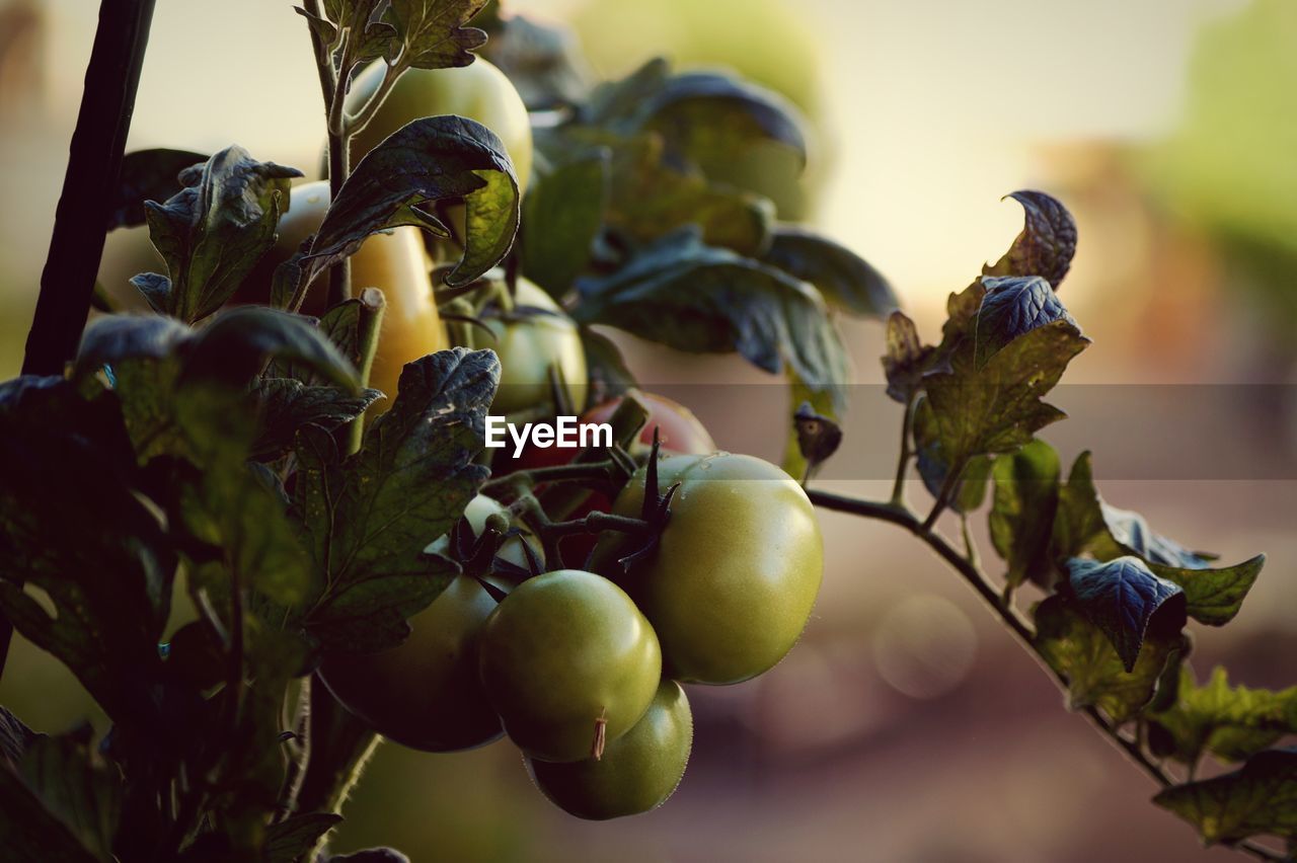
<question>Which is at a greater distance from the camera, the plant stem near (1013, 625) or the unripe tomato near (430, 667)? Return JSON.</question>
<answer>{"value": "plant stem"}</answer>
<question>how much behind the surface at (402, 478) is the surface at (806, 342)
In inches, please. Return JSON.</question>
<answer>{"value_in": 7.6}</answer>
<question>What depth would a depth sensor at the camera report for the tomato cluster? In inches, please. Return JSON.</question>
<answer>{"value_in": 15.3}</answer>
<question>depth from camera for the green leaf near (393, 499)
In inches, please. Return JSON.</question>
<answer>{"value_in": 15.5}</answer>
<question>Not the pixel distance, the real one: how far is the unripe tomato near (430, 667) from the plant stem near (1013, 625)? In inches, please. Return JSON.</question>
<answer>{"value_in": 7.9}</answer>
